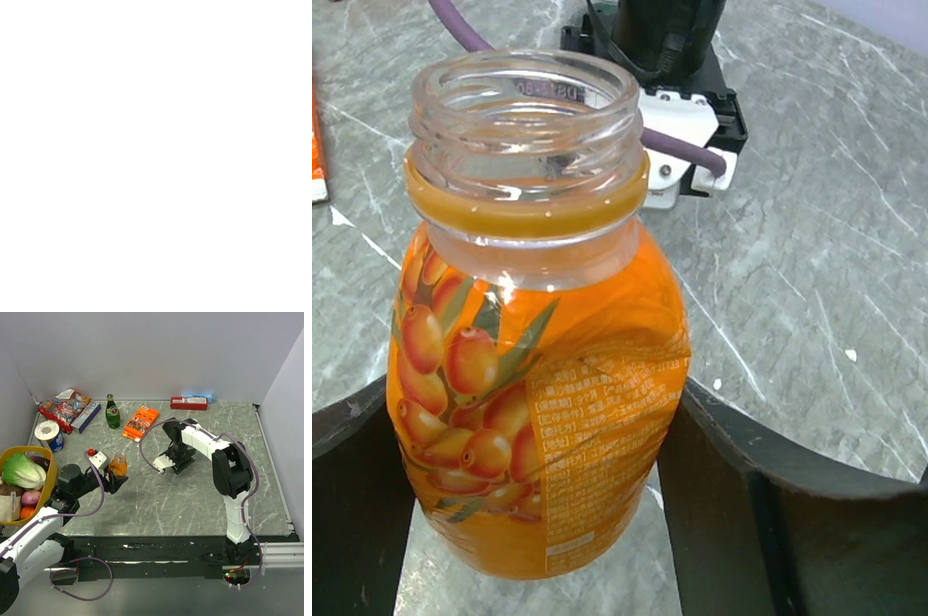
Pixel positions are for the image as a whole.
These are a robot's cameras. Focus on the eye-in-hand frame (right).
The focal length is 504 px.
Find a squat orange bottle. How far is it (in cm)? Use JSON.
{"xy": [534, 386], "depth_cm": 8.4}
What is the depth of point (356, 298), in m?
0.339
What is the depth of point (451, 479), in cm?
9.4
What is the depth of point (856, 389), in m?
0.342
